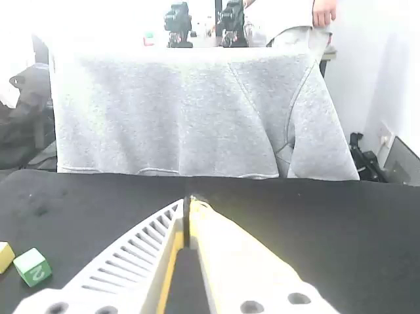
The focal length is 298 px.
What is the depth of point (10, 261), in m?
0.39
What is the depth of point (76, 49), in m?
0.54
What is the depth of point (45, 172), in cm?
58.2
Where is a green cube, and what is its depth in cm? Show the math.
Pixel: (32, 267)
Edges: (23, 253), (41, 281)
Size in pixels = sqrt((41 - 23)**2 + (281 - 253)**2) = 33 px
Real size ~ 4.0 cm
Distance from the camera = focal length * real size / size in pixels = 298 * 4.0 / 33 = 36.1 cm
